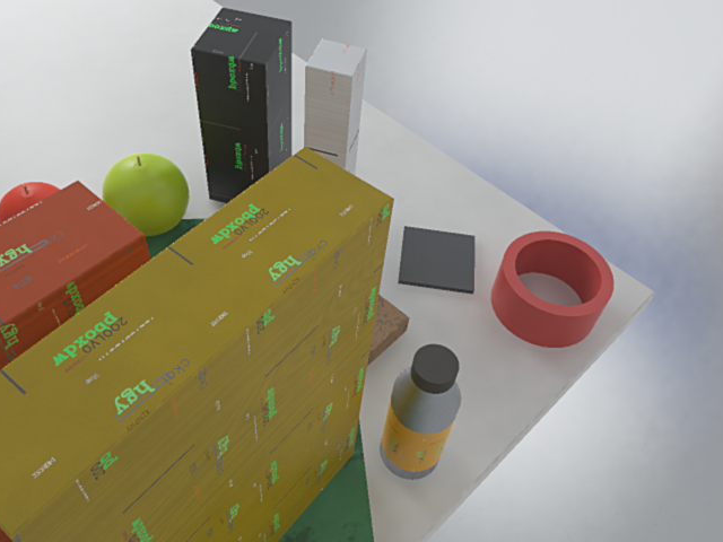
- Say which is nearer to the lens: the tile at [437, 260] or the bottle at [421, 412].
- The bottle.
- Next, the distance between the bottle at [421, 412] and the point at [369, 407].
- 11.6 cm.
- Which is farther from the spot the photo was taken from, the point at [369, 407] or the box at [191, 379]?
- The point at [369, 407].
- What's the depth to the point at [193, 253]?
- 29.0 cm.
